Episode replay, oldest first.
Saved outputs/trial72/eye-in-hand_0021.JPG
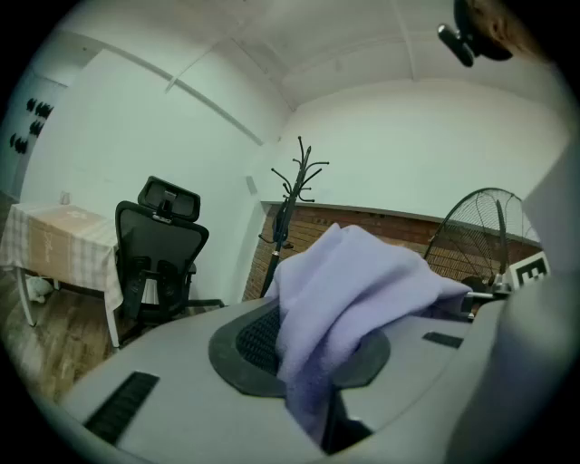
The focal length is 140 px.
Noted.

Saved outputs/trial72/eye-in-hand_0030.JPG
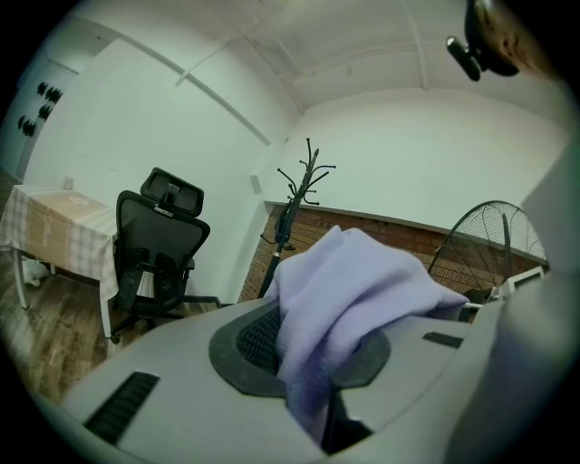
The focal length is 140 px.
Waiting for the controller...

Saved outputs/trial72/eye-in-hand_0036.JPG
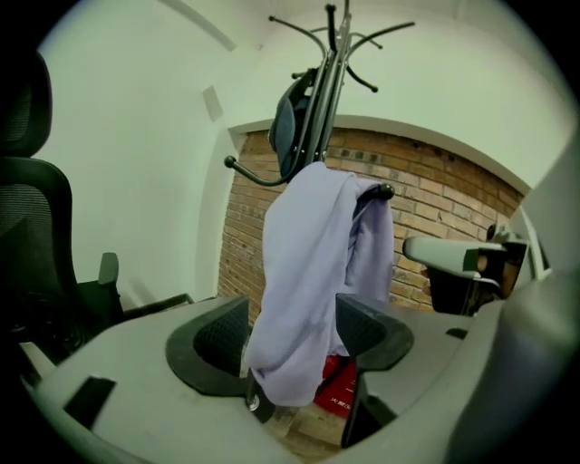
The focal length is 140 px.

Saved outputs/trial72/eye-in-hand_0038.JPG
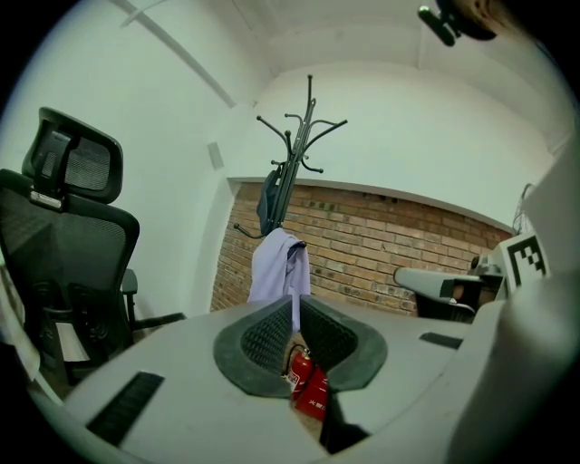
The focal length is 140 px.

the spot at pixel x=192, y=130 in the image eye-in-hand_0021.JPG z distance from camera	37.5 in
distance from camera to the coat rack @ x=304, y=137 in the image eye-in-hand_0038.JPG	19.0 in
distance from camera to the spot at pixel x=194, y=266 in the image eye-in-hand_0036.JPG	33.2 in
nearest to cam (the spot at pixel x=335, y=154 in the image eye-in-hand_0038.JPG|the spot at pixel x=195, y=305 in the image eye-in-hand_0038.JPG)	the spot at pixel x=335, y=154 in the image eye-in-hand_0038.JPG
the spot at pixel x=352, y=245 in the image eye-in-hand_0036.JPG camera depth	7.1 in
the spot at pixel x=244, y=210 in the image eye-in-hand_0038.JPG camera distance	43.5 in
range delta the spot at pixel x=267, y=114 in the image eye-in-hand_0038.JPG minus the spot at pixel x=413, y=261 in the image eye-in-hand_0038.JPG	17.6 in
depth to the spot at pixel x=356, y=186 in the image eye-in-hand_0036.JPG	6.1 in
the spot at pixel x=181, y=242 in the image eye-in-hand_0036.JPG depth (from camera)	32.1 in
